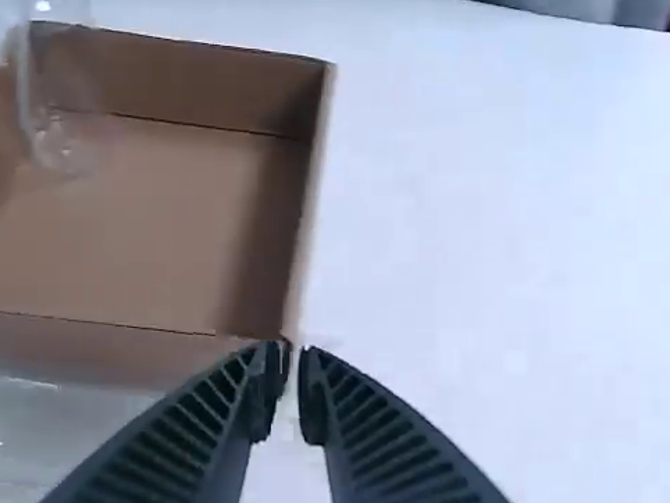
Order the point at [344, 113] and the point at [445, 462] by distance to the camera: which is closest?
the point at [445, 462]
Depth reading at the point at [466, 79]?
434 millimeters
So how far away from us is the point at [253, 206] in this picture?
343 millimeters
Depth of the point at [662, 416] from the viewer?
287 millimeters
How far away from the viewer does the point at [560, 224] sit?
358 millimeters
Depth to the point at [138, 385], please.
258 millimeters
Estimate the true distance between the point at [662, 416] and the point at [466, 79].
248 millimeters
